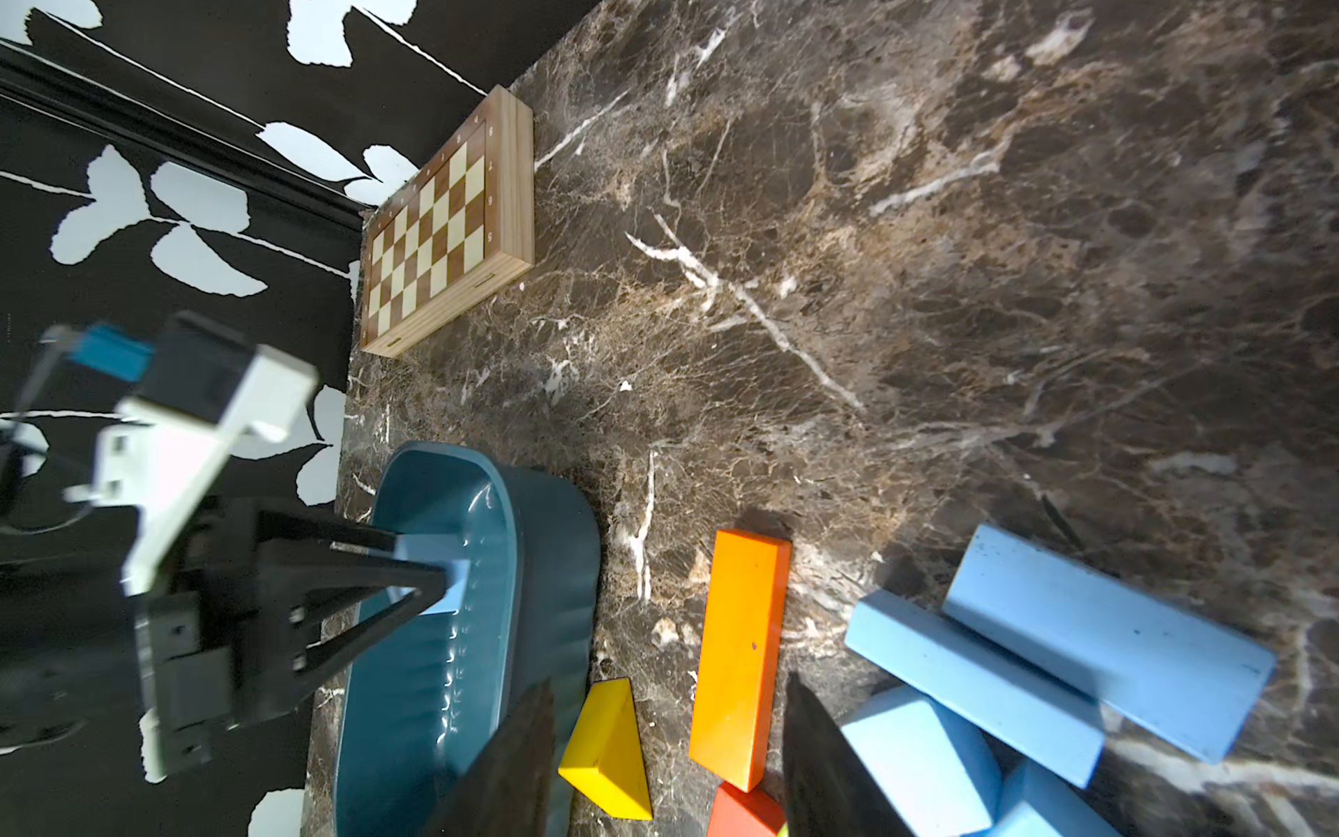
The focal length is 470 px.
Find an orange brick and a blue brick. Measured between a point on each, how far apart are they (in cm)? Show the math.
Orange brick: pixel (750, 565), depth ≈ 18.8 cm
Blue brick: pixel (1178, 672), depth ≈ 11.5 cm
Difference across the image ≈ 9.2 cm
Depth difference = 18.8 - 11.5 = 7.3 cm
Straight-line distance = √(difference across the image² + depth difference²) = √(9.2² + 7.3²) = 11.7 cm
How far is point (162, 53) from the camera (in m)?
0.406
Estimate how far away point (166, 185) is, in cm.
49.1
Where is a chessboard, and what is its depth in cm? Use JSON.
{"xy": [448, 239], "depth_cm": 35.8}
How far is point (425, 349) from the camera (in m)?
0.431
